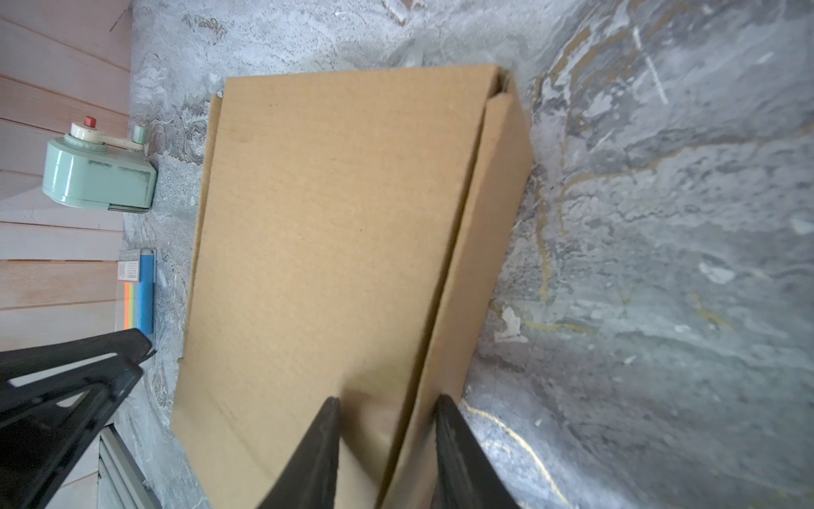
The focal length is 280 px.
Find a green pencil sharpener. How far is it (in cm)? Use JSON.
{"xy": [100, 174], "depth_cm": 32.0}
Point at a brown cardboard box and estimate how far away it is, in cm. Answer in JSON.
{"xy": [366, 172], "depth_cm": 9.3}
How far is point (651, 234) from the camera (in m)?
0.090
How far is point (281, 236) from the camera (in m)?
0.117
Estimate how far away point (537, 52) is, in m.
0.111
